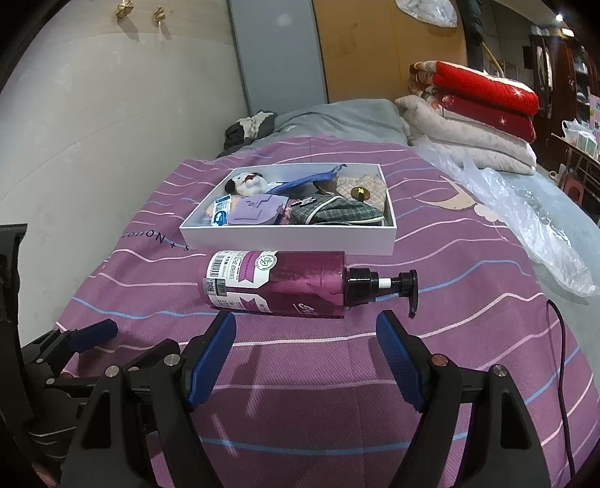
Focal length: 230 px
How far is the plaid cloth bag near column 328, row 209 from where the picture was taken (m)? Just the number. 0.241
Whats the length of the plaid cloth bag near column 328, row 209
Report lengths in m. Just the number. 0.097
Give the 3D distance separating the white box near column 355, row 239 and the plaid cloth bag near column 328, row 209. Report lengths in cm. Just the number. 4.3
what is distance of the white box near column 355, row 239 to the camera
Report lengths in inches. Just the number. 9.3
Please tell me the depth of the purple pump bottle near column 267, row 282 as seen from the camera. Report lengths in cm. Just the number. 18.1
